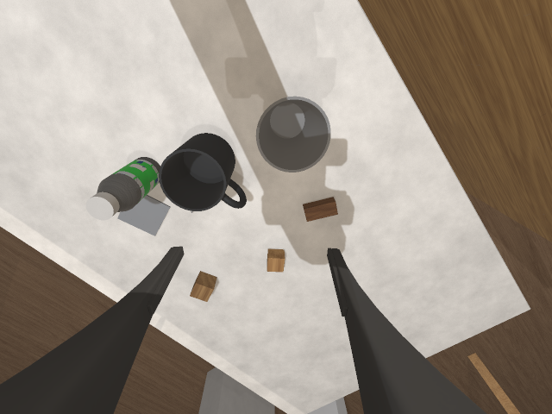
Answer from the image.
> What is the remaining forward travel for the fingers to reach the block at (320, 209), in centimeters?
29.0 centimeters
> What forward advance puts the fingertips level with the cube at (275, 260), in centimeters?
27.5 centimeters
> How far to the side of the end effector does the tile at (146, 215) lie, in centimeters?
21.4 centimeters to the left
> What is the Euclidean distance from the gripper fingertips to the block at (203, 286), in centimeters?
40.7 centimeters
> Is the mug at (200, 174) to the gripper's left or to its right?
left
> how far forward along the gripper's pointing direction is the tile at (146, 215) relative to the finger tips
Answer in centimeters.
29.7 centimeters
